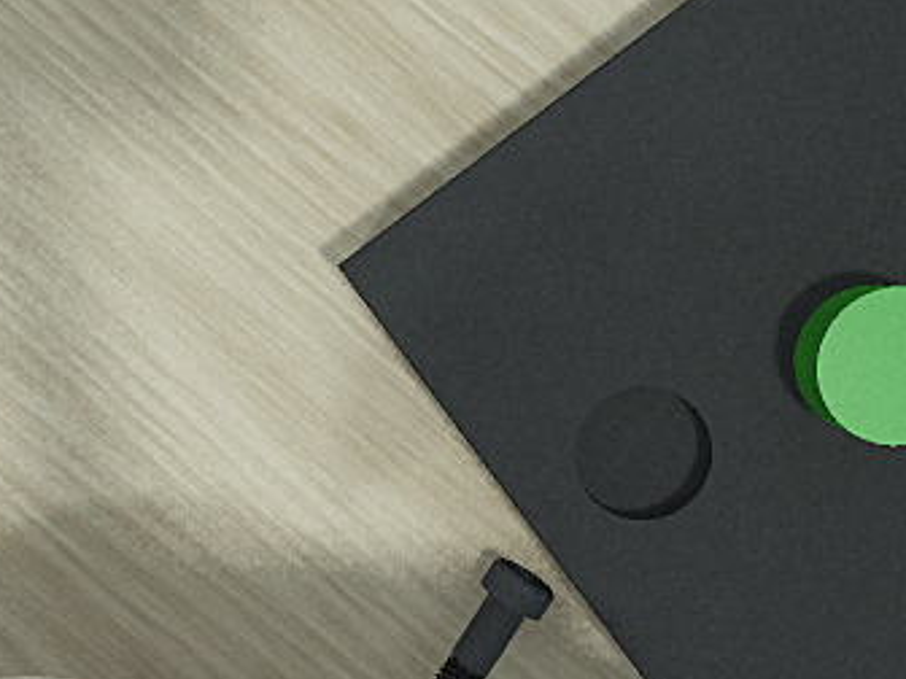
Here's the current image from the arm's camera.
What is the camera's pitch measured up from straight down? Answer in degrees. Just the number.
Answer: 3
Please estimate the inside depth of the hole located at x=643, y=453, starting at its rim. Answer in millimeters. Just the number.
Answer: 6
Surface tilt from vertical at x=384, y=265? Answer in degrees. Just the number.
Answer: 90
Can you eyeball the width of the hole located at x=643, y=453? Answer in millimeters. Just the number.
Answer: 22
